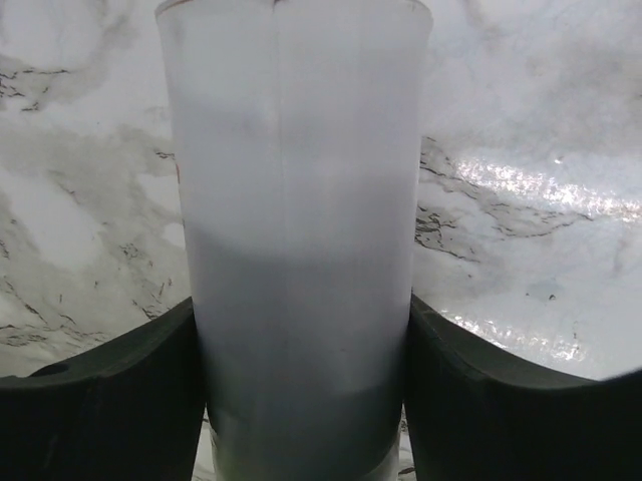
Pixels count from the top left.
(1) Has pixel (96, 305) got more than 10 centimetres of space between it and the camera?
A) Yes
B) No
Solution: A) Yes
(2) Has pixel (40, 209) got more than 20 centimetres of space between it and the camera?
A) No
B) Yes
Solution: A) No
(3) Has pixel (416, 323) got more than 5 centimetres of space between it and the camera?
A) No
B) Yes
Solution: B) Yes
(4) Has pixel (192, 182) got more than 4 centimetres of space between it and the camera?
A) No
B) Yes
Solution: B) Yes
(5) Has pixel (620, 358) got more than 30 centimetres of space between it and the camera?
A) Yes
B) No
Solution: B) No
